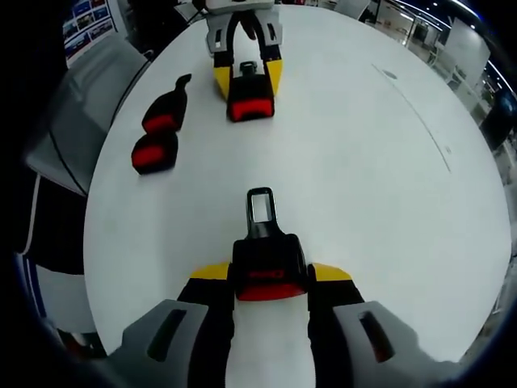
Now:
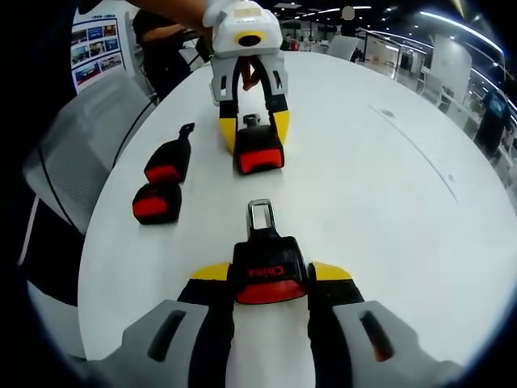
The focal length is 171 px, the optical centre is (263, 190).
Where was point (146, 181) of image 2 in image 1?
[144, 132]
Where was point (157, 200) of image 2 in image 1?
[154, 150]
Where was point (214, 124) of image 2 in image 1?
[209, 73]
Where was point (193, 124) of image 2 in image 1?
[190, 75]
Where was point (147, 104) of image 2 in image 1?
[144, 63]
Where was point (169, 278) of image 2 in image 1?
[166, 220]
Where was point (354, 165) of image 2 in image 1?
[347, 117]
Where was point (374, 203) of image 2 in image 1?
[363, 156]
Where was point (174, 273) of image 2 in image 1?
[170, 215]
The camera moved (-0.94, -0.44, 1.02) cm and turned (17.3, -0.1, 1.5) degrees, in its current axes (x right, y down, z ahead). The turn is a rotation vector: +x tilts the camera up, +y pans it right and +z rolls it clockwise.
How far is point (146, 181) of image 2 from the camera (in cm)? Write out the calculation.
In image 1: (144, 132)
Lens distortion: too large to triangulate
Depth ≈ 20.0 cm
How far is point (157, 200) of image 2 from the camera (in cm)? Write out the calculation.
In image 1: (154, 150)
Lens distortion: too large to triangulate
Depth ≈ 13.7 cm
